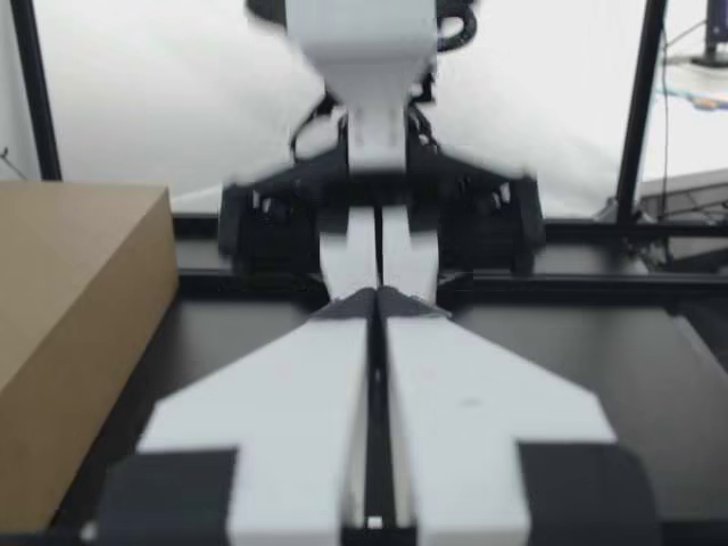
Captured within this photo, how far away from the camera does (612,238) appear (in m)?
0.921

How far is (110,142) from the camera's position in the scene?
940 millimetres

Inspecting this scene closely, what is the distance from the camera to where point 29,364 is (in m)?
0.456

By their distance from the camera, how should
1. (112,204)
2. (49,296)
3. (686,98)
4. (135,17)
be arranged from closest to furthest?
(49,296) → (112,204) → (135,17) → (686,98)

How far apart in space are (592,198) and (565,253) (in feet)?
0.470

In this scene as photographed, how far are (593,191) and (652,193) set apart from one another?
0.382 ft

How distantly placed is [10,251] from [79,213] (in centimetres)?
9.2

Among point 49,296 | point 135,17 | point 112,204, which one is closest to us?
point 49,296

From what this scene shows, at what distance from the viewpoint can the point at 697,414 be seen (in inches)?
23.82

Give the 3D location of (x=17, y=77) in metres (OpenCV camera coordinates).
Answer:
(-0.434, -0.226, 0.852)

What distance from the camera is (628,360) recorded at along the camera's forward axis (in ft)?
2.222

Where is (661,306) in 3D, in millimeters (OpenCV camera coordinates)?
(290, 40, 765)

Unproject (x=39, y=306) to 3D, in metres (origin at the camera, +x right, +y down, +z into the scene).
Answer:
(-0.245, 0.026, 0.511)

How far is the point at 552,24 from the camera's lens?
2.940 ft

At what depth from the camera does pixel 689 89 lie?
1.576m

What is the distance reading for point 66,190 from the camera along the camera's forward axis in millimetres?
722

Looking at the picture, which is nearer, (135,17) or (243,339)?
(243,339)

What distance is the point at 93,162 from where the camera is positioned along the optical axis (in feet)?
3.097

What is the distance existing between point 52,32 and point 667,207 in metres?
0.827

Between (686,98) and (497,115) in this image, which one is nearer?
(497,115)

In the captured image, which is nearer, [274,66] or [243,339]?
[243,339]

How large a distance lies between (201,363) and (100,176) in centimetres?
41.0

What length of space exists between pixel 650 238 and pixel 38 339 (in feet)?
2.381
